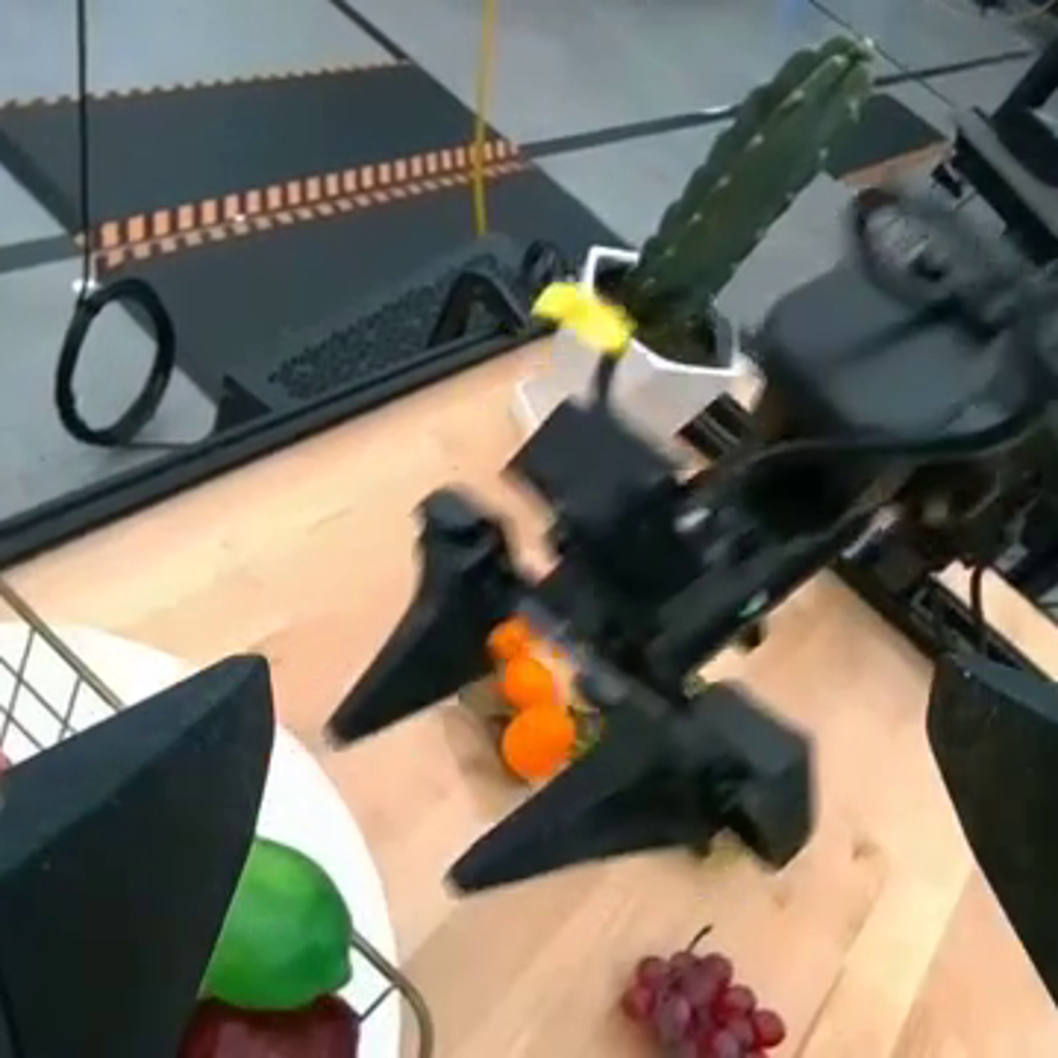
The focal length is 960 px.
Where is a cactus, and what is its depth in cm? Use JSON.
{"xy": [794, 113], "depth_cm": 55.4}
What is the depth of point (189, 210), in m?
2.144
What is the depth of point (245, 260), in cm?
211.0
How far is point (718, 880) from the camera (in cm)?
58.0
